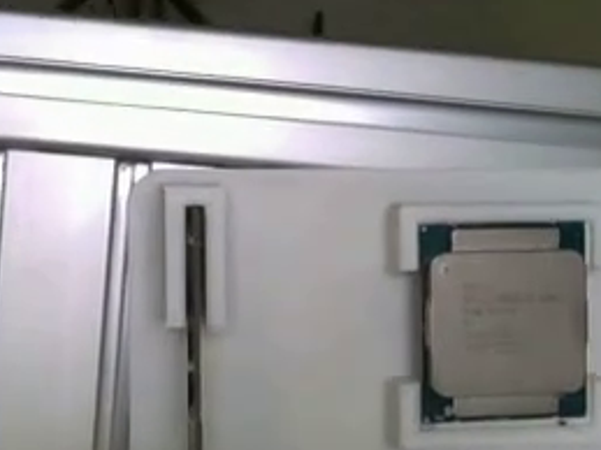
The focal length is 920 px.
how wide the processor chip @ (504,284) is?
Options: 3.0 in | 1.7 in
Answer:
1.7 in
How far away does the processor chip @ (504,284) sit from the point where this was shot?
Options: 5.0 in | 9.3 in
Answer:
9.3 in
